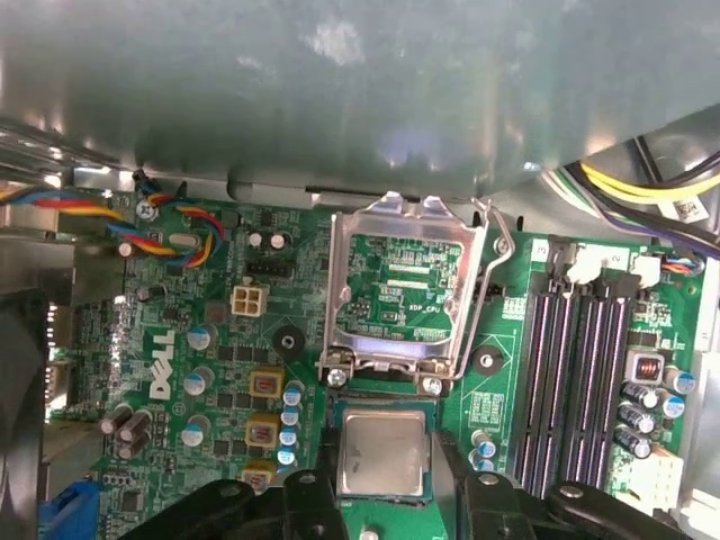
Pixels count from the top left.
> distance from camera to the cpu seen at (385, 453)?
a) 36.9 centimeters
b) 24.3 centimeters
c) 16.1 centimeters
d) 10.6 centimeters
c) 16.1 centimeters
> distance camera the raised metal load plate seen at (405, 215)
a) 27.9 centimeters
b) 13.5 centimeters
b) 13.5 centimeters
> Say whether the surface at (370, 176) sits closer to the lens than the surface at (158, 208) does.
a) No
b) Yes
b) Yes
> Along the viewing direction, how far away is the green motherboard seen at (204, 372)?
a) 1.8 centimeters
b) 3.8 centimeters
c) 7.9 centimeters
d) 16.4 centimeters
d) 16.4 centimeters
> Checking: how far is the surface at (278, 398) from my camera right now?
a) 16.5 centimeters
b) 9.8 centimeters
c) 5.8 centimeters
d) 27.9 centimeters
a) 16.5 centimeters
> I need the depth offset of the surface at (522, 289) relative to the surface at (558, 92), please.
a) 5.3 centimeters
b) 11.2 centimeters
b) 11.2 centimeters
